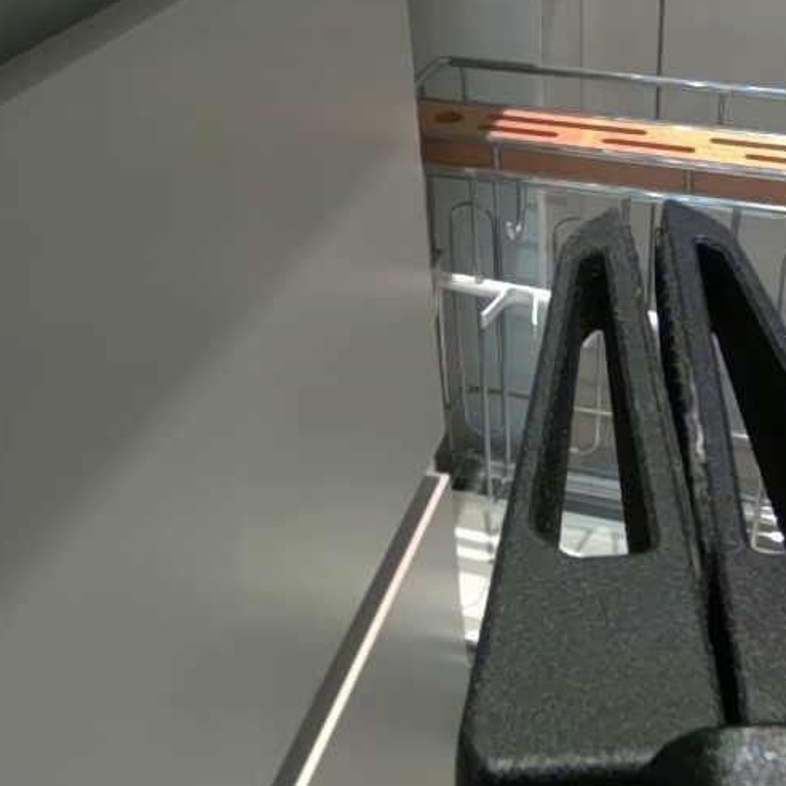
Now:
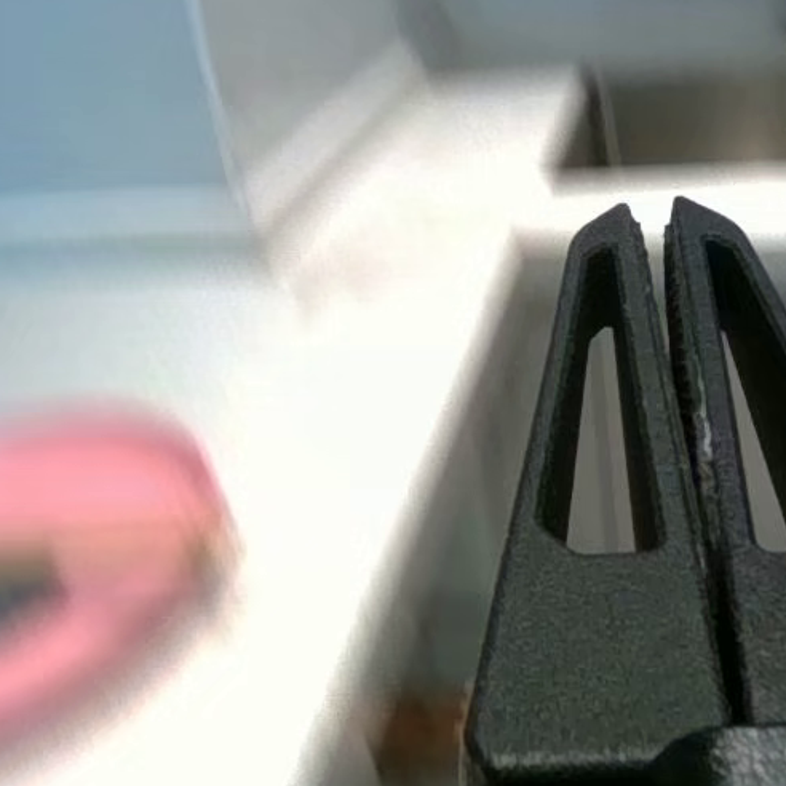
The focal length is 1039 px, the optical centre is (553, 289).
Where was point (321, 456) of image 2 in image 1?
out of view
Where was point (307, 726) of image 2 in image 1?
out of view
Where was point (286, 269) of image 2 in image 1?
out of view
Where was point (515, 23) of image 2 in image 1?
out of view
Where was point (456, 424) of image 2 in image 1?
out of view
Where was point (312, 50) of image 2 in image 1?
out of view
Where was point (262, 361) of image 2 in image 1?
out of view
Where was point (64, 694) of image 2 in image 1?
out of view
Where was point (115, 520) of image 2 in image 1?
out of view
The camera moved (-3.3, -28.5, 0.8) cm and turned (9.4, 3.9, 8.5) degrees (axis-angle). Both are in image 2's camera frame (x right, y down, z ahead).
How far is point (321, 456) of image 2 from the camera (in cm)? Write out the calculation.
In image 1: out of view, so can't triangulate
Depth by eye ≈ 50.0 cm
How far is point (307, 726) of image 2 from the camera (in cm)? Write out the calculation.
In image 1: out of view, so can't triangulate
Depth by eye ≈ 34.5 cm
